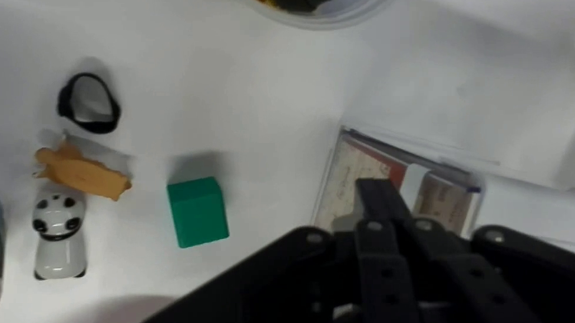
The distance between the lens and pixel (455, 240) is 12 cm.
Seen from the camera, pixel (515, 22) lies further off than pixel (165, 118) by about 6 cm.
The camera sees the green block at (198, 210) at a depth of 25 cm.
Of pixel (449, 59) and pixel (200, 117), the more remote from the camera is pixel (449, 59).
